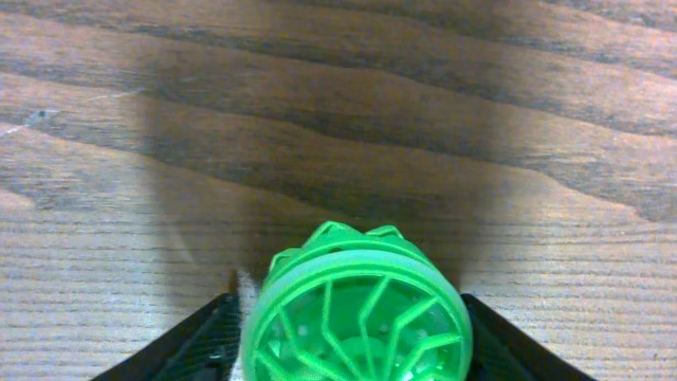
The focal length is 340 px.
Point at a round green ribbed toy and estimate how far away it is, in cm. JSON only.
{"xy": [358, 318], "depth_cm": 7.2}
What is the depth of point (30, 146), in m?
0.08
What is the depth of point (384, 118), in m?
0.09
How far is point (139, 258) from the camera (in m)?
0.09
